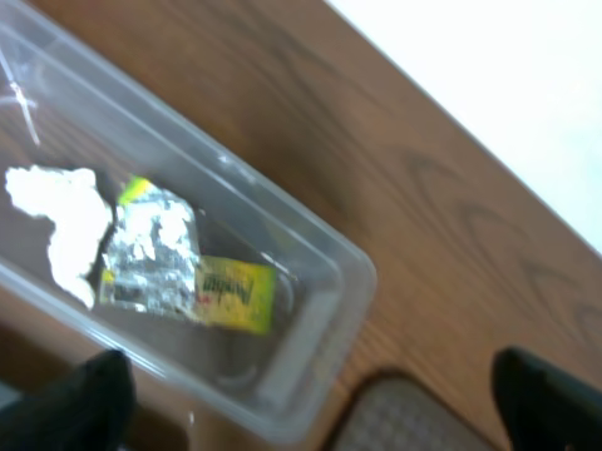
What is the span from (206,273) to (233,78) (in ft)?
0.65

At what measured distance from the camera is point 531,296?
1.548 ft

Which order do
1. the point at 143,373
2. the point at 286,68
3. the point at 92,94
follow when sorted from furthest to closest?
the point at 286,68
the point at 143,373
the point at 92,94

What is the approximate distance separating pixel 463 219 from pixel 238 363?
297mm

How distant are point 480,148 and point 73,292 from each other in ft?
1.53

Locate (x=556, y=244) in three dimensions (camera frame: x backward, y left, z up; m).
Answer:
(-0.513, -0.328, -0.025)

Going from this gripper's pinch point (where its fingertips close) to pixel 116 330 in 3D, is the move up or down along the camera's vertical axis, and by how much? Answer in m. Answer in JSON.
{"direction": "down", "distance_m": 0.042}

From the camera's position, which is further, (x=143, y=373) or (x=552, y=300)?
(x=552, y=300)

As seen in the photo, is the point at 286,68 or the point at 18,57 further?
the point at 286,68

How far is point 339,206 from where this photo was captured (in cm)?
40.5

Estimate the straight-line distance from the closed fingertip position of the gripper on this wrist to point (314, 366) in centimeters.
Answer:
18.1

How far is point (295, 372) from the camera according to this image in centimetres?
28.4

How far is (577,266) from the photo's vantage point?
0.52 meters

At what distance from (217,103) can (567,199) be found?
1.440 ft

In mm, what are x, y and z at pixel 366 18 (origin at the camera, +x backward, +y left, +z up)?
(-466, -76, 239)

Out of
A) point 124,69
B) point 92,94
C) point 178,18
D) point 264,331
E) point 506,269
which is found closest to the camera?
point 92,94

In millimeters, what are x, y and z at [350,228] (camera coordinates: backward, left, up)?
(-402, -49, -3)

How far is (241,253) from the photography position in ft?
1.14

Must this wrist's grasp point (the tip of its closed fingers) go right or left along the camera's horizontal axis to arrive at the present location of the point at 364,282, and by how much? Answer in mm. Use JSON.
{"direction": "right", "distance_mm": 43}

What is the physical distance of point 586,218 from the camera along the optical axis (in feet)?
1.67

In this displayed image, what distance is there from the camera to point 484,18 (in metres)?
0.40

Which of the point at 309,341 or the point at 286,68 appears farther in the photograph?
the point at 286,68

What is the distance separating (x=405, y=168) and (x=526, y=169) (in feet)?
0.57

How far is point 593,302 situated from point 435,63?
0.36 meters

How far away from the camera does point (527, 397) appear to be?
0.259 feet

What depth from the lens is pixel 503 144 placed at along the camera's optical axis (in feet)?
1.62

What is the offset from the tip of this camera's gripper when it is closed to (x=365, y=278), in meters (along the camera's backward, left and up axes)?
(-0.185, -0.044, -0.003)
